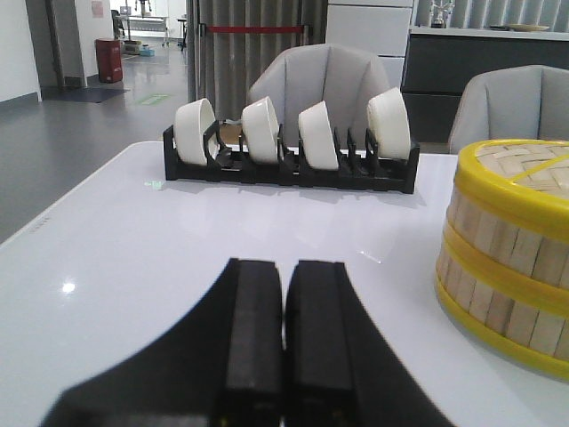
How far is pixel x=468, y=274 from where the picture was taken, in inches? 15.3 inches.
How far is pixel x=467, y=337 from where the picture was taken, in inches? 15.3 inches.
How far is pixel x=308, y=81 from where the picture was taken, in inches? 61.1 inches.
How far is pixel x=351, y=413 from where the picture was taken, in inches? 3.1 inches.
How far is pixel x=448, y=403 from where the picture was taken, in inches? 12.7 inches.
